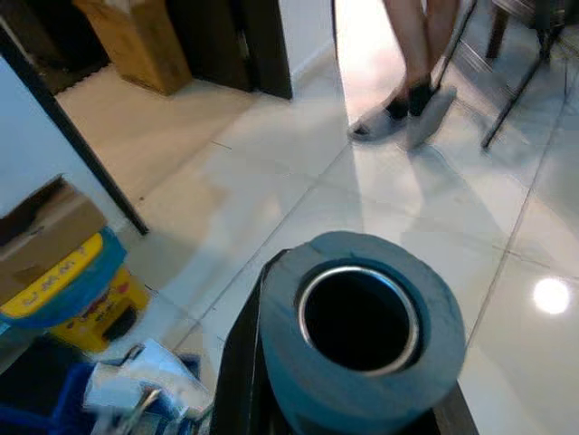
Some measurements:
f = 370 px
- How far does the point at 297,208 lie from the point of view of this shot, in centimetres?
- 116 centimetres
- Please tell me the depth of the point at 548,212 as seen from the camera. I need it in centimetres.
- 102 centimetres
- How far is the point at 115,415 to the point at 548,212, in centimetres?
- 122 centimetres
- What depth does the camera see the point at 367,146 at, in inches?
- 52 inches
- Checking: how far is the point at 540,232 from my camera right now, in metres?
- 0.98 metres
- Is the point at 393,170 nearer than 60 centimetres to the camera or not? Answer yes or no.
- no
